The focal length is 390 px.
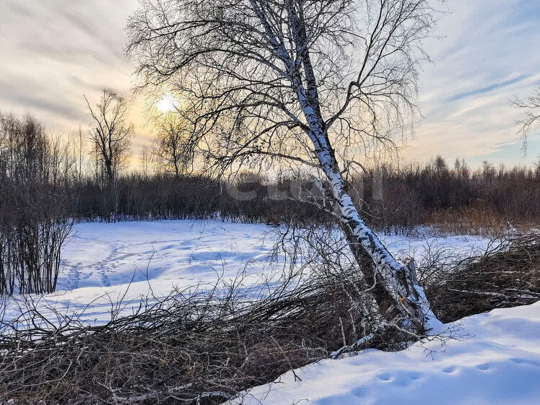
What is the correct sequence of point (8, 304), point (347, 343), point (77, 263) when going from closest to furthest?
point (347, 343)
point (8, 304)
point (77, 263)

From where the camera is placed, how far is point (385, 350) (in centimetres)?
353

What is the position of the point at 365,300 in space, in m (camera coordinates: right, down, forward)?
(1.20, 1.23, 4.77)

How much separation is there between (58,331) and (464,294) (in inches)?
193

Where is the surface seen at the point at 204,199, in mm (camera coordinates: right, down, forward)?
(-950, -40, 5900)

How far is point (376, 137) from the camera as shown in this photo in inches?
228

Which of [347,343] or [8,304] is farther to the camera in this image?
[8,304]

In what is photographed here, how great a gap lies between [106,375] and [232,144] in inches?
130

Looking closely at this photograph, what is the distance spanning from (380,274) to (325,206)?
3.96 feet

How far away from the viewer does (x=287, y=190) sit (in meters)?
6.81

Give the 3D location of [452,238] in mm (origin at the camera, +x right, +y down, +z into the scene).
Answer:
(5822, 1150, 11946)

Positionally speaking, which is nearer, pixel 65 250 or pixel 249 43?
pixel 249 43

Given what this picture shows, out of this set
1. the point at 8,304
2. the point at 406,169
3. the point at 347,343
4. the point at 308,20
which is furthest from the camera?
the point at 406,169

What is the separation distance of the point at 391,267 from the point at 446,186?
1584cm

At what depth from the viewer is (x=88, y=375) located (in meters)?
3.51

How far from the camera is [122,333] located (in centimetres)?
413

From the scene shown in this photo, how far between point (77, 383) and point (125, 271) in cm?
661

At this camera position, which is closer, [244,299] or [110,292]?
[244,299]

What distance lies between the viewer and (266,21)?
5329 millimetres

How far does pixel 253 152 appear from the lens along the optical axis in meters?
5.52

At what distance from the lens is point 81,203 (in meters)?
24.3

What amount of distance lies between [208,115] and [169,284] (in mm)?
3732

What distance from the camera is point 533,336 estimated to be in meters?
3.13
